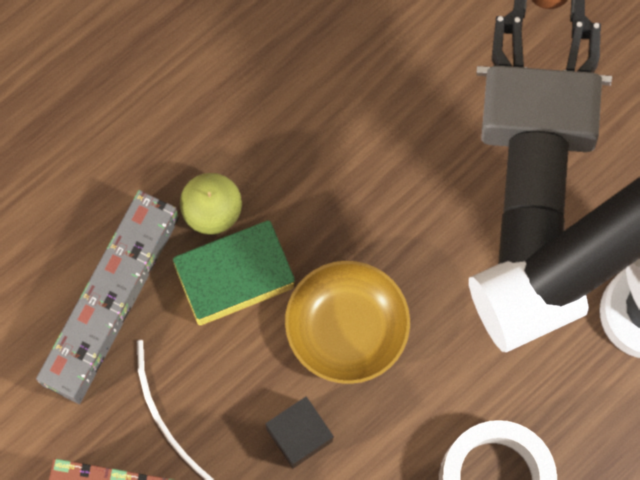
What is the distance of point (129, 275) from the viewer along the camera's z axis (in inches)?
60.52

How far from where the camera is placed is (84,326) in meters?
1.52

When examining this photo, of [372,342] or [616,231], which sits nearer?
[616,231]

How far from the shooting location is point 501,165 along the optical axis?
5.320 ft

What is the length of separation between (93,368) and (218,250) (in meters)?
0.17

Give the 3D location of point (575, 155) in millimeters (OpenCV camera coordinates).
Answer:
(260, -86, 1626)

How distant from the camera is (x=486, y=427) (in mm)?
1509

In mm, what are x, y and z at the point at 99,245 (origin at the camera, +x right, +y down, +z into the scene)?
(-220, 5, 1592)

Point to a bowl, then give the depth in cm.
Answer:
[347,322], 157.5 cm

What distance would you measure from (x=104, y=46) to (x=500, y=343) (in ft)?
1.82

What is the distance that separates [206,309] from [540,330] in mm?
361

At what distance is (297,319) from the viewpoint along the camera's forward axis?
5.128 feet

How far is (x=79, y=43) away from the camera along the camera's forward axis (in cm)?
164.2

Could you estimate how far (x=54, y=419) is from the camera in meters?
1.55

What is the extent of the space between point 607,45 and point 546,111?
12.28 inches

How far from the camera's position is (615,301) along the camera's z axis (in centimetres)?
155.5

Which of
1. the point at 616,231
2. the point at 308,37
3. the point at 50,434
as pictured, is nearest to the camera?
the point at 616,231

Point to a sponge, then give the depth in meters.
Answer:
(234,272), 1.553 meters

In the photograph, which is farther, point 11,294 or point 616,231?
point 11,294
